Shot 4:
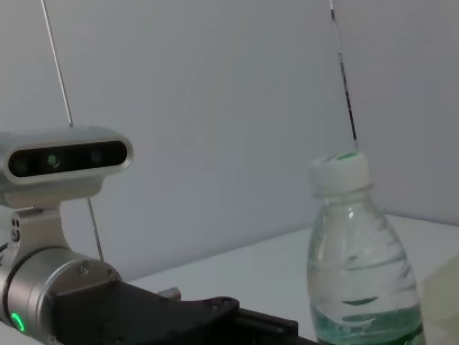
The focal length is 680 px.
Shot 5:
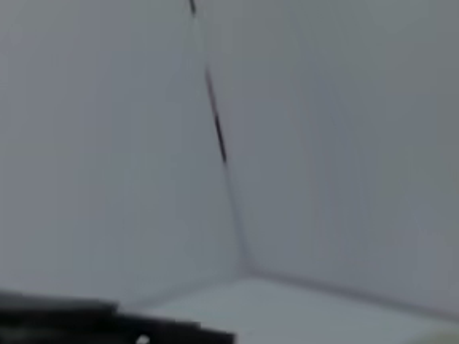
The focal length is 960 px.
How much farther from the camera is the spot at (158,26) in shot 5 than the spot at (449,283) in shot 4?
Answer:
48.1 centimeters
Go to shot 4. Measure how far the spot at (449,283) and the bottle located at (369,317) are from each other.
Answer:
17.8 centimeters
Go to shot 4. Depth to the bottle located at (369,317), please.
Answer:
36.4 centimeters
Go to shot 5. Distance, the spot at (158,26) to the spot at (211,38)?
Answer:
5.5 centimeters
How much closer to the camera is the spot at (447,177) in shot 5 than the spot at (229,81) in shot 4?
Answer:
19.9 centimeters
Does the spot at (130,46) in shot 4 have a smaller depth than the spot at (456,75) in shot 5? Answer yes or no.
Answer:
no
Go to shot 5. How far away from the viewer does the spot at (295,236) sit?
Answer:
96.4 centimeters
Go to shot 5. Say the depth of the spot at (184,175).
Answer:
102.3 centimeters
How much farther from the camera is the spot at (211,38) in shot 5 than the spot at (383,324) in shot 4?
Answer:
63.7 centimeters
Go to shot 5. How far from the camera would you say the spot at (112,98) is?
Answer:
98.0 centimeters
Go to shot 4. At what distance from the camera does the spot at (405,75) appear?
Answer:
88.4 centimeters
